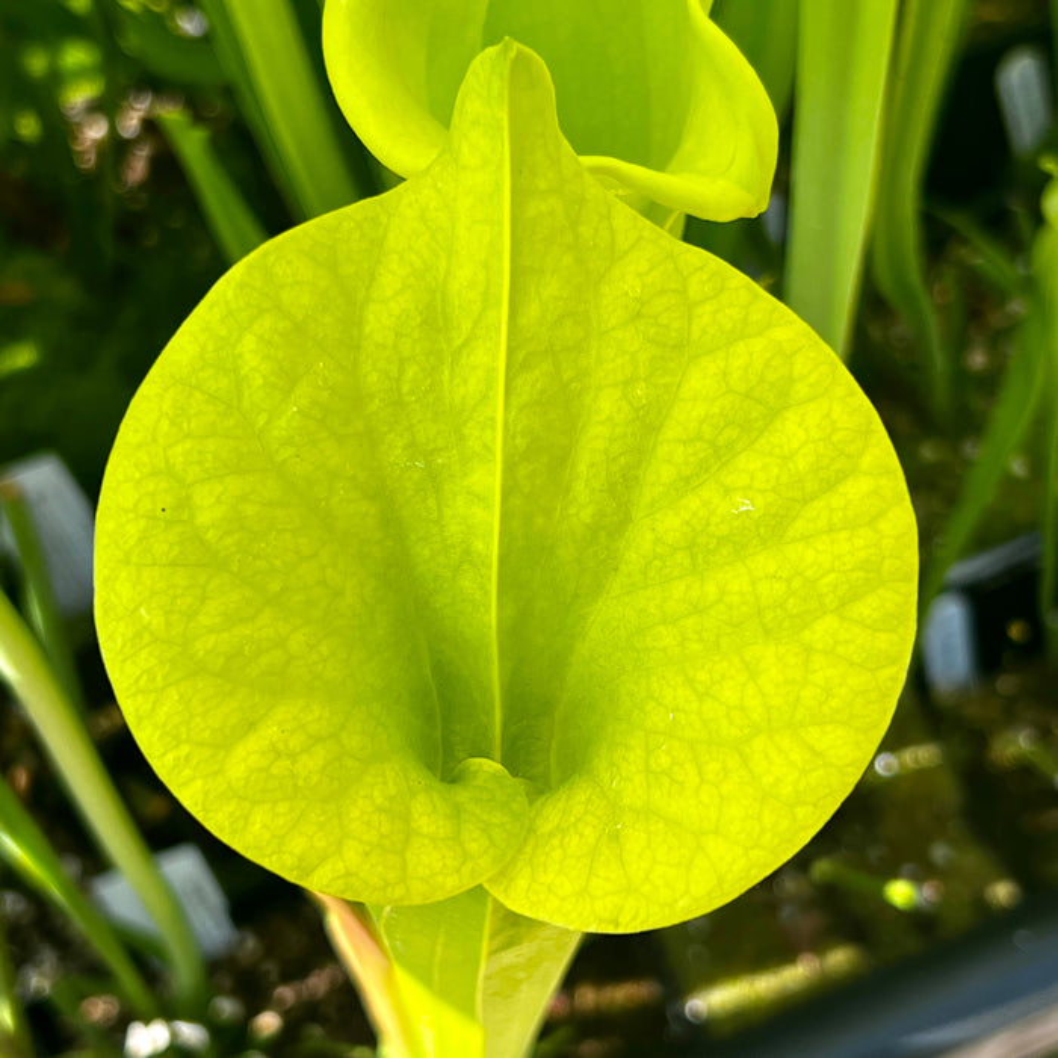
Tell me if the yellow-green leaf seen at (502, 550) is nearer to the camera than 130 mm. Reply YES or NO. NO
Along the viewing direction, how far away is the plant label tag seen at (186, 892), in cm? approximately 35.4 cm
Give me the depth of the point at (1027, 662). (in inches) approximately 16.0 in
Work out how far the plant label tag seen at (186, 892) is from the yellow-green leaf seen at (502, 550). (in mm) approximately 167 mm
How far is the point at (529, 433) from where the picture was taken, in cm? approximately 20.8 cm
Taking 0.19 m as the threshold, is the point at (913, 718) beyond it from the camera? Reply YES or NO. YES
